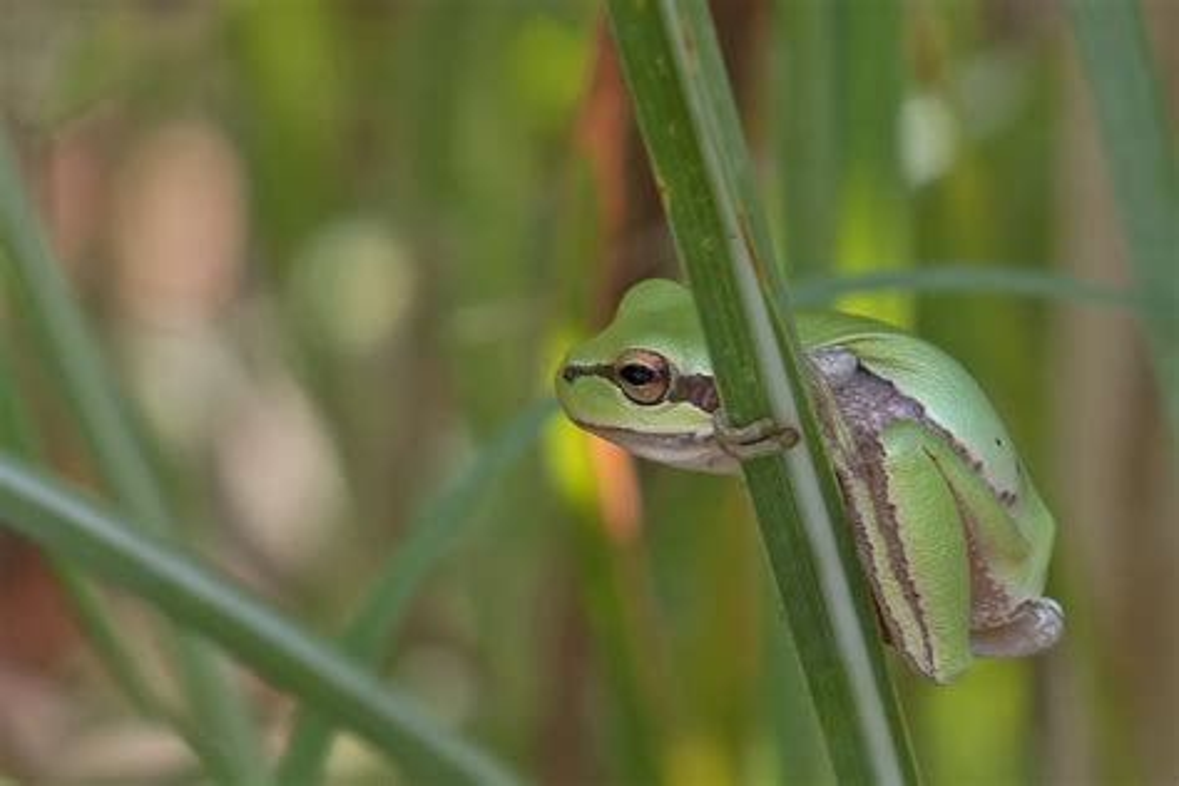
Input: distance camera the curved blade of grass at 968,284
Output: approximately 25.3 cm
